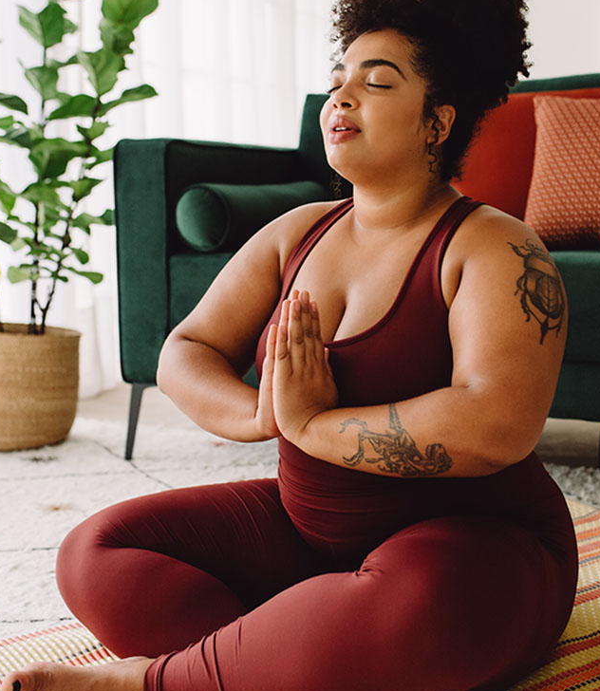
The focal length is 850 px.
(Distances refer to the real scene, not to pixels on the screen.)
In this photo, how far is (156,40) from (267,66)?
0.55 m

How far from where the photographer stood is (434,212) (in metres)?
1.01

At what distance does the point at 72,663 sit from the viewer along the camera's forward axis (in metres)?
1.07

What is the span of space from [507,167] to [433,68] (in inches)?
58.8

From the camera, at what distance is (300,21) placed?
3653 millimetres

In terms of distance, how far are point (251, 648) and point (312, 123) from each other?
2112mm

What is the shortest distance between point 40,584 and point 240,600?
0.48 meters

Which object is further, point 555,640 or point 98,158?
point 98,158

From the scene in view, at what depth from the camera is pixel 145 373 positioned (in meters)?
2.14

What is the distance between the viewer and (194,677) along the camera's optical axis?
2.74 feet

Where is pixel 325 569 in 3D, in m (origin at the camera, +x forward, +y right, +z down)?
(1.07, 0.03, 0.28)

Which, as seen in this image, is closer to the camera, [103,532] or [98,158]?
[103,532]

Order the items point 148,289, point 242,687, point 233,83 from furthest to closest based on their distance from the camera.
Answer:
point 233,83
point 148,289
point 242,687

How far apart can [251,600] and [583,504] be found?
94cm

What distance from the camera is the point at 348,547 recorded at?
0.99 meters

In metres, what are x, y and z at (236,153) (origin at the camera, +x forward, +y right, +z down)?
(2.37, -0.18, -0.54)

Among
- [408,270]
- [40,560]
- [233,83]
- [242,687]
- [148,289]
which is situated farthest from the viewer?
[233,83]

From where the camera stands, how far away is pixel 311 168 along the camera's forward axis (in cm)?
267

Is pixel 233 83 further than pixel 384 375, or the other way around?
pixel 233 83

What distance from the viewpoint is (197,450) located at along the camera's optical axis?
2239 millimetres

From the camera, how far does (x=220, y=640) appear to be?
2.80 ft

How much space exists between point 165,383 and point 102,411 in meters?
1.70

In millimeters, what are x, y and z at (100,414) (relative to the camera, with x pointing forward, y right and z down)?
(2726, -640, 220)
